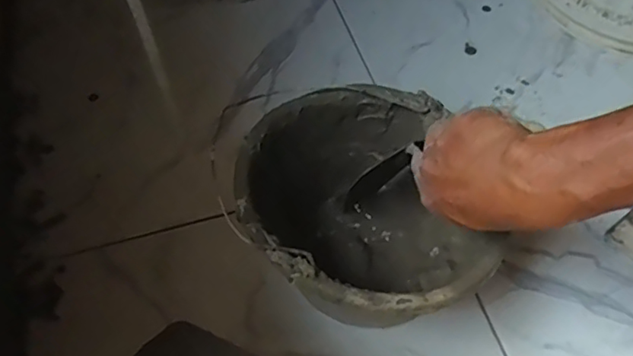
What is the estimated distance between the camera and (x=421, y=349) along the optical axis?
0.584 meters

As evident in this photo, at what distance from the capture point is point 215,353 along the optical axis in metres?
0.411

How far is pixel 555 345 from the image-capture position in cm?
58.2

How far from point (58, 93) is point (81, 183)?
156mm

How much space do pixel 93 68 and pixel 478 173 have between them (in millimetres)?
640

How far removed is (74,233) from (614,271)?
23.94 inches

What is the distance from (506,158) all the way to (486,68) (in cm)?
50.8

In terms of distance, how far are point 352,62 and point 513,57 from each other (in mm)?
228

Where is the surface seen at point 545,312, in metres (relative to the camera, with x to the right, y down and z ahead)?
(0.239, 0.140, 0.602)

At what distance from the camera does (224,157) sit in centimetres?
72.2

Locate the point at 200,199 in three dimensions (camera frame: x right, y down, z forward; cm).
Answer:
(-13.9, 2.6, 69.0)

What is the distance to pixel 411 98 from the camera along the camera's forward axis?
1.834ft

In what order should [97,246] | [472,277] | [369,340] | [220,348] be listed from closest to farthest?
[220,348] → [472,277] → [369,340] → [97,246]

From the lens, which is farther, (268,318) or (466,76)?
(466,76)

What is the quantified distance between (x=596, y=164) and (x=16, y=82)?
29.53 inches

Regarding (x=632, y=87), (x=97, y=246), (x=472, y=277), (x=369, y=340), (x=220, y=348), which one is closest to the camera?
(x=220, y=348)

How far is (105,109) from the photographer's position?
31.08 inches

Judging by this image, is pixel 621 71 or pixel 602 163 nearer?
pixel 602 163

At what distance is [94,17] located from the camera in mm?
855

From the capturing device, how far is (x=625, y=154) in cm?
29.8

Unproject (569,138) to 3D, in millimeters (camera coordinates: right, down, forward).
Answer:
(141, -22, 321)

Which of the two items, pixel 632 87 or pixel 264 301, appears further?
pixel 632 87

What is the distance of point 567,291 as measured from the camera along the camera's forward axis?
61.5 cm
